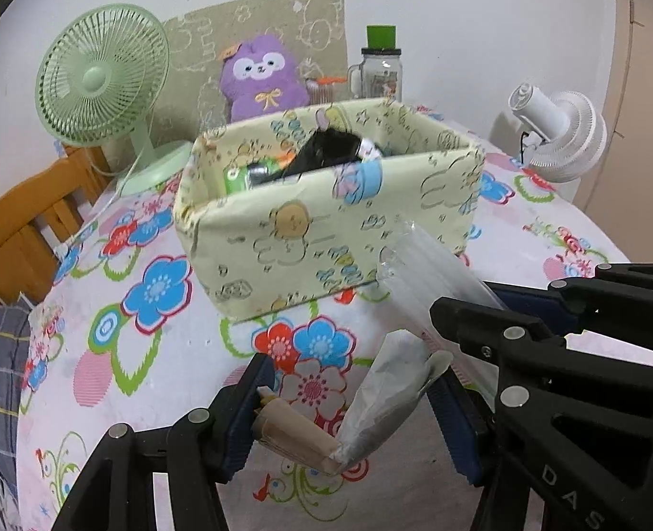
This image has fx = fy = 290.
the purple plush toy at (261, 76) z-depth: 410 millimeters
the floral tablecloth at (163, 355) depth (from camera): 191 millimeters
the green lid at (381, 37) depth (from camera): 387 millimeters
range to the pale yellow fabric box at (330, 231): 164 millimeters
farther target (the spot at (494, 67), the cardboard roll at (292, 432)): the spot at (494, 67)
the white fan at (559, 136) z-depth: 513 millimeters
